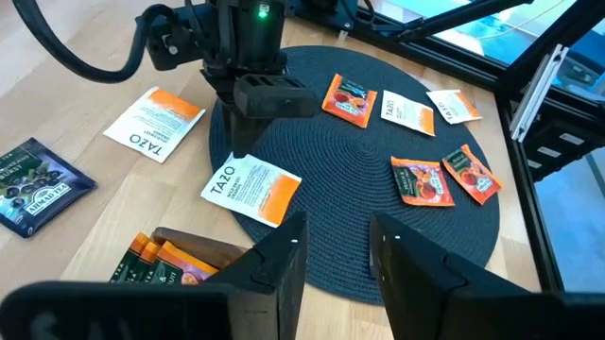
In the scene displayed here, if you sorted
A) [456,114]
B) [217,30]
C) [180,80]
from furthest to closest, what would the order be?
[456,114] > [180,80] > [217,30]

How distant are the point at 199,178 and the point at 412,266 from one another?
10.74 inches

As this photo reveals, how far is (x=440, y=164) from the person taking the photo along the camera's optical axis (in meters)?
0.410

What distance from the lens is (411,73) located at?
20.25 inches

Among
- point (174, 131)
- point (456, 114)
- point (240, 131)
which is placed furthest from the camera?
point (456, 114)

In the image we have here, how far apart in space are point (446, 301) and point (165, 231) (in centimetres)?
20.2

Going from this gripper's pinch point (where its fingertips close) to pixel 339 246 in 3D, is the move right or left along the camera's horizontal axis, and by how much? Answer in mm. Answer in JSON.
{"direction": "right", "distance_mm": 25}

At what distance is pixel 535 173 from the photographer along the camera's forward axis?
66.7 cm

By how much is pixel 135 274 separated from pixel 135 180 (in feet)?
0.397

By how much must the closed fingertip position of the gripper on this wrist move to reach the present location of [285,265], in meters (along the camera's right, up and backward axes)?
(-0.014, -0.002, 0.041)

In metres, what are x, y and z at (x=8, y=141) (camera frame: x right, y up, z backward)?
(-0.269, 0.029, -0.274)

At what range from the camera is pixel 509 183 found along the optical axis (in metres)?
0.438

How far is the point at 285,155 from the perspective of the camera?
13.75 inches

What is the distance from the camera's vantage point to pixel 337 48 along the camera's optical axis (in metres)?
0.489

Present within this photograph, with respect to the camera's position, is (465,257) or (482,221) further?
(482,221)

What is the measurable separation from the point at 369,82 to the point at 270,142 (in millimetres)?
204

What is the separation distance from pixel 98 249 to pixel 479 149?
0.489m

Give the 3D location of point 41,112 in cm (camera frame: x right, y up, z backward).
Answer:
(-25.9, 5.9, -29.7)

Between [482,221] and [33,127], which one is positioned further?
[482,221]

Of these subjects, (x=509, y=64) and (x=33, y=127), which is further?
(x=509, y=64)

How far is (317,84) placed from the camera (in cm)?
42.9

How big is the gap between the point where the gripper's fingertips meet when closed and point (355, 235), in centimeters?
21.9

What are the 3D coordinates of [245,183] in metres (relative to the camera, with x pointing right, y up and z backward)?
(-0.061, -0.011, -0.313)

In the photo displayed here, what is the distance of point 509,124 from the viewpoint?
50.8cm

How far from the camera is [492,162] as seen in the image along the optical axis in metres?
0.452

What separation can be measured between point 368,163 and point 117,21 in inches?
14.53

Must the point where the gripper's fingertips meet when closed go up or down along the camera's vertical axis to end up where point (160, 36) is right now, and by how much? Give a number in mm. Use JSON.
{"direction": "up", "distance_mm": 116}
